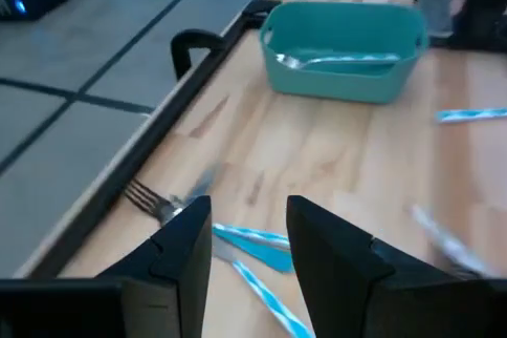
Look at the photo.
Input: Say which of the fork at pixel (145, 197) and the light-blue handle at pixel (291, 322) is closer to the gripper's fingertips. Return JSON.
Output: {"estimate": "light-blue handle"}
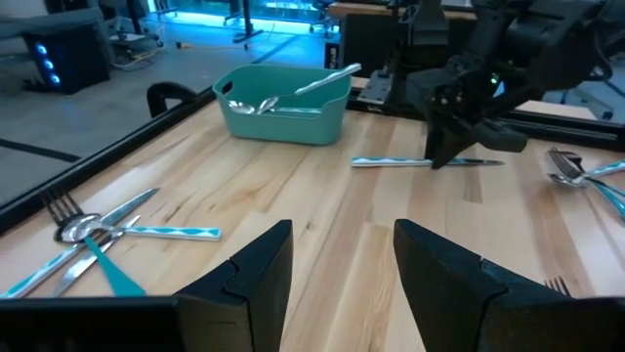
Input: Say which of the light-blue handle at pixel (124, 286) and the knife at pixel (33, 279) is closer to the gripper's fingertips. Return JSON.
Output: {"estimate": "light-blue handle"}
